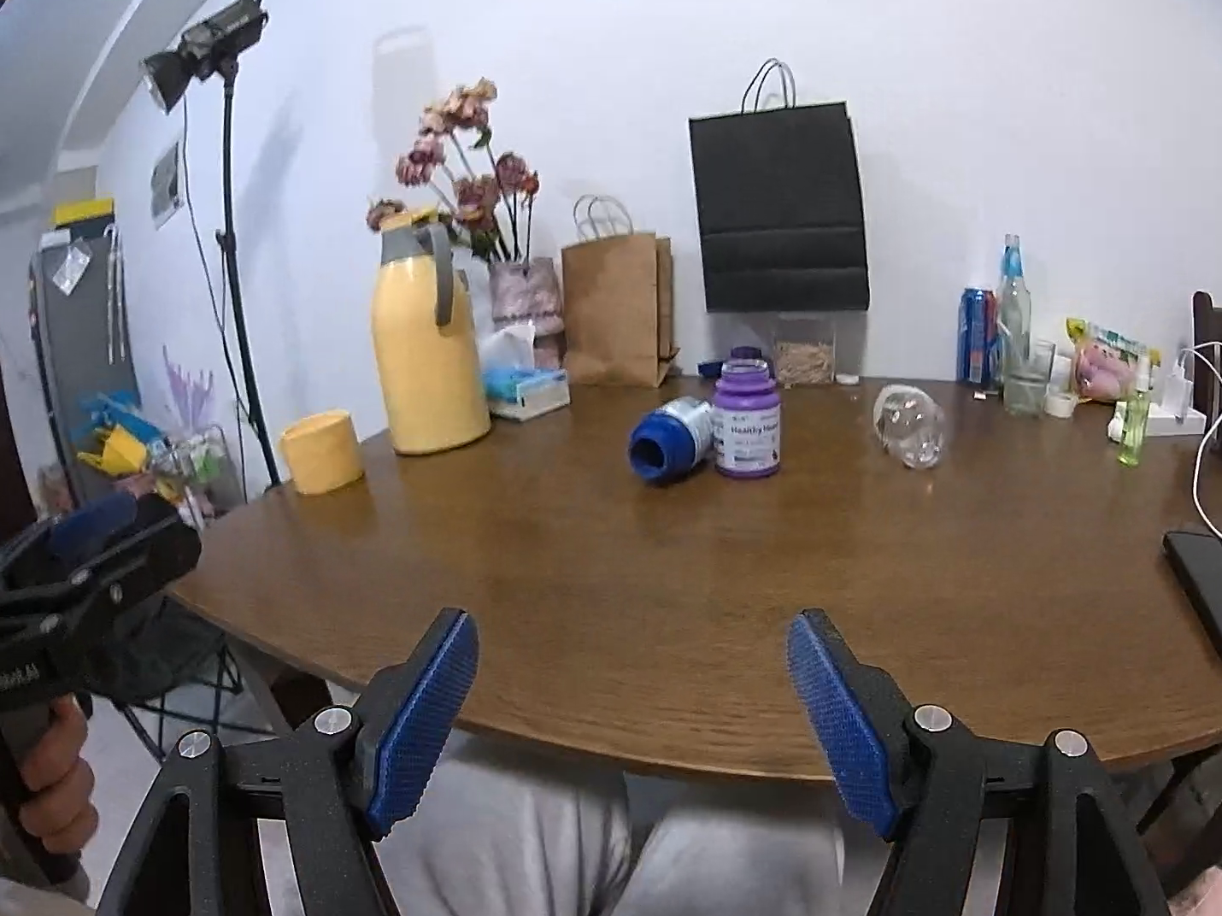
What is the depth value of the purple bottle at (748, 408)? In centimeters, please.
44.9 centimeters.
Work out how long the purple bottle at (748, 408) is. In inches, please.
4.3 inches.
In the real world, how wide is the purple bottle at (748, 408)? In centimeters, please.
6.0 centimeters.
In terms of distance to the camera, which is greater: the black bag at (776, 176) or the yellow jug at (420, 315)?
The black bag.
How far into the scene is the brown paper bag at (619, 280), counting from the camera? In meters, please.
0.851 meters.
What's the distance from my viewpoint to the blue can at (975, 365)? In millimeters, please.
729 millimeters.
